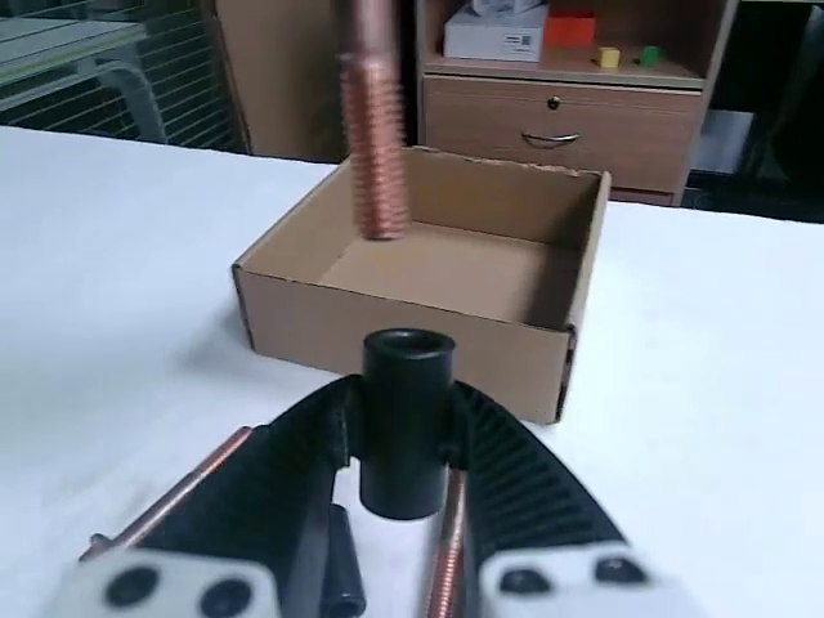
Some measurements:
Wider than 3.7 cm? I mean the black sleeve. no
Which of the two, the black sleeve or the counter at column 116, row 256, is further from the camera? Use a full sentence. Between the black sleeve and the counter, the more distant from the lens is the counter.
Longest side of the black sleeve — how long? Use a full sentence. At its longest, the black sleeve measures roughly 4 cm.
